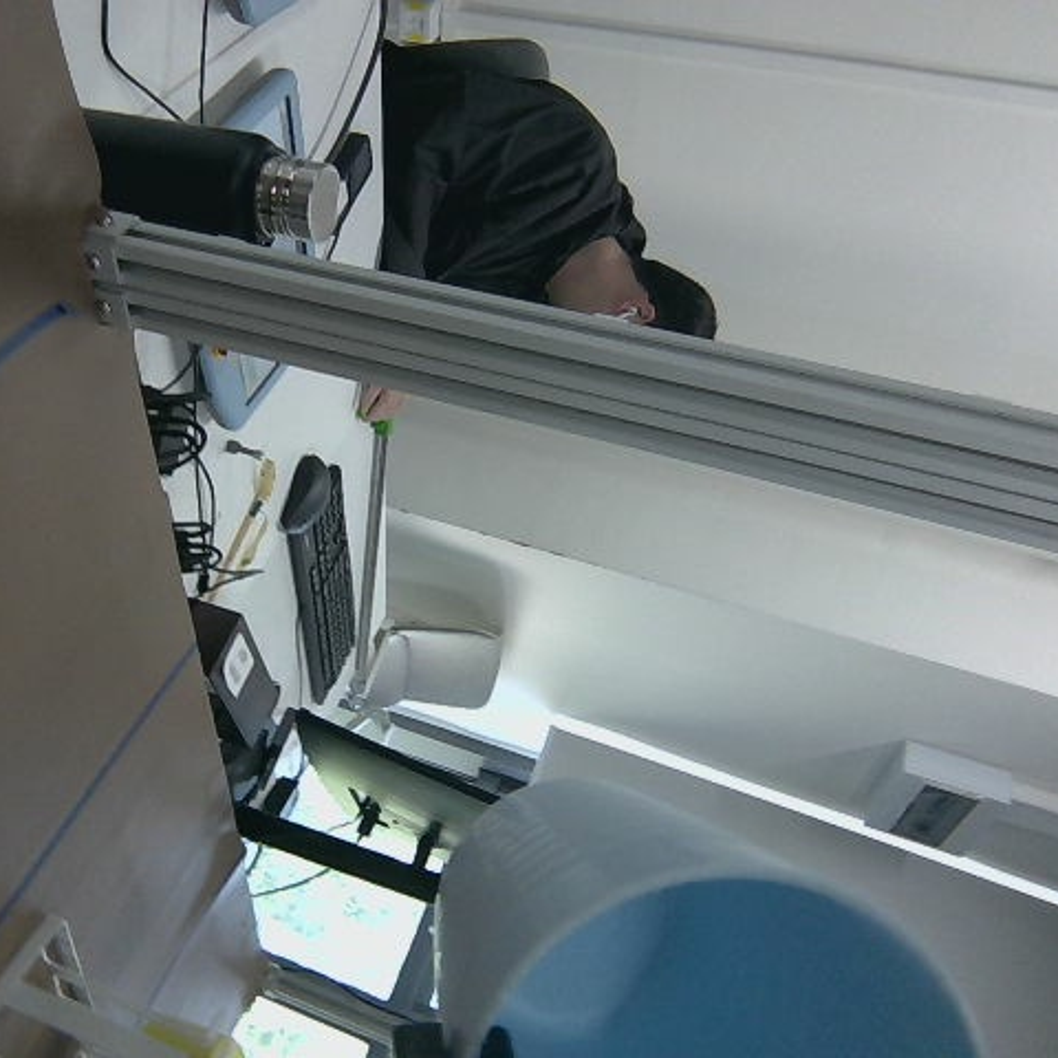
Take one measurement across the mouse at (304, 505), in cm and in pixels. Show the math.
Real span ≈ 10.0 cm
Edge pixels: (297, 532), (319, 458)
Span in pixels = √((319 − 297)² + (532 − 458)²) = 77 px
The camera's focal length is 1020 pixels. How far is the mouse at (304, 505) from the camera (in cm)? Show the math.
Distance = focal length × real span ÷ span in pixels = 1020 × 10.0 ÷ 77 = 132.5 cm
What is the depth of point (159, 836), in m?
0.97
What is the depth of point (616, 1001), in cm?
21.8
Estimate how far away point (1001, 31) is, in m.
2.02
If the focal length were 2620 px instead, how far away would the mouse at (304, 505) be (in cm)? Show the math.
Distance = focal length × real span ÷ span in pixels = 2620 × 10.0 ÷ 77 = 340.3 cm
